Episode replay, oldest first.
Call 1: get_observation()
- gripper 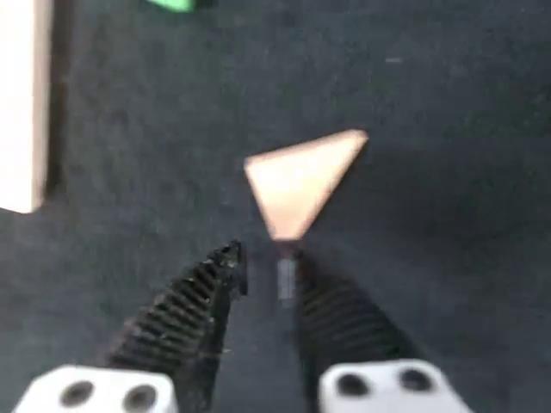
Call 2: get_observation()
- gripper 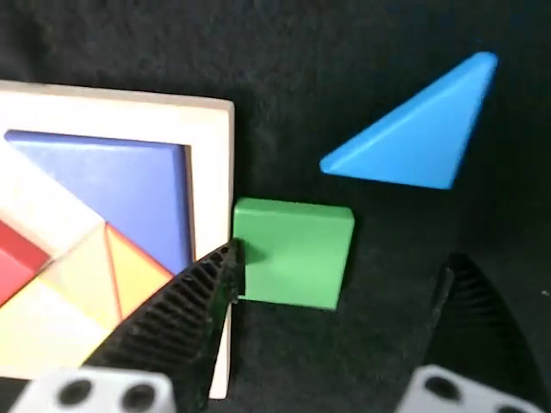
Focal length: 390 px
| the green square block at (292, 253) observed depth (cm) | 12 |
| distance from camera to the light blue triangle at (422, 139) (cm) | 10 |
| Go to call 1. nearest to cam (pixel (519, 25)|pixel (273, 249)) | pixel (519, 25) |
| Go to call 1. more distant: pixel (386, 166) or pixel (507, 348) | pixel (507, 348) |
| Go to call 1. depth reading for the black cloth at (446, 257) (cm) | 14 |
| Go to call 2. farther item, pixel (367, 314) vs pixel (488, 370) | pixel (367, 314) |
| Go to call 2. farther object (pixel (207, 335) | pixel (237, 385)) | pixel (237, 385) |
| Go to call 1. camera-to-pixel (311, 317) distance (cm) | 10 |
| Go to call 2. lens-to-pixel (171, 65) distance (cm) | 10 |
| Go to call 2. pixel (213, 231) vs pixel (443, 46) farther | pixel (213, 231) |
